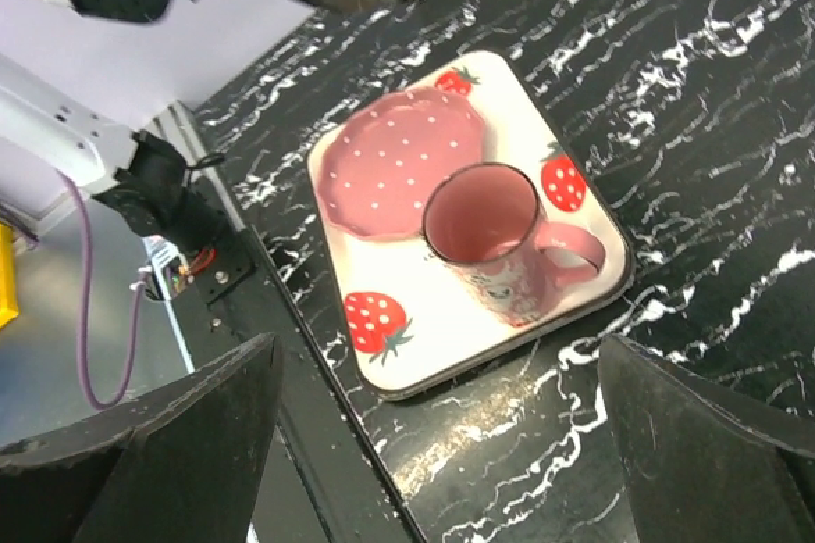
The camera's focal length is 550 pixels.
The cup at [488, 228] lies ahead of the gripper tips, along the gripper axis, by 9.2 in.
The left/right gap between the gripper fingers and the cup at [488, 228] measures 1.5 in to the right.
